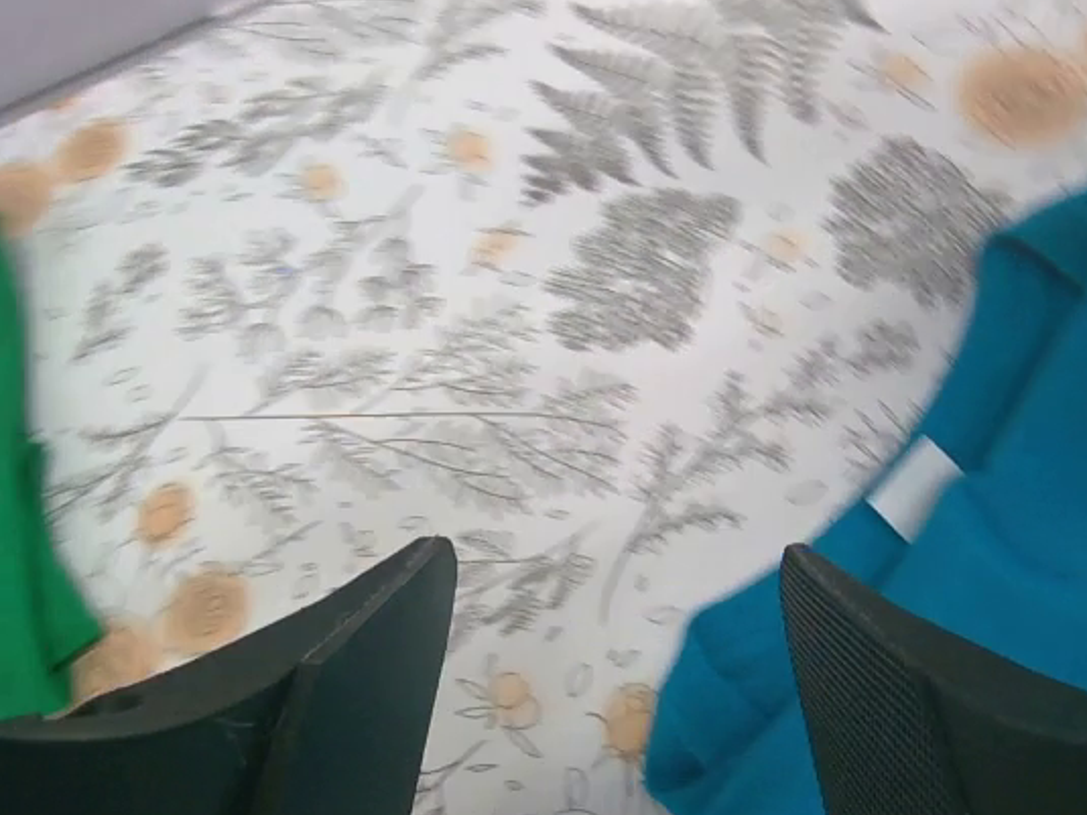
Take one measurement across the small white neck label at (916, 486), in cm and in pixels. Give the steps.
Real size ≈ 2.6 cm
Opposite edges: (887, 521), (945, 453)
Apparent size = √((945 − 887)² + (521 − 453)²) = 89 px
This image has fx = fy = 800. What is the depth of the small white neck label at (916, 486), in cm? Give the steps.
Depth = focal length × real size ÷ apparent size = 800 × 2.6 ÷ 89 = 23.4 cm
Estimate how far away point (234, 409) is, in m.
0.28
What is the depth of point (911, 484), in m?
0.23
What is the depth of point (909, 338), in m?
0.25
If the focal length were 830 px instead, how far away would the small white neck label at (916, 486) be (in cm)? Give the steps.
Depth = focal length × real size ÷ apparent size = 830 × 2.6 ÷ 89 = 24.2 cm
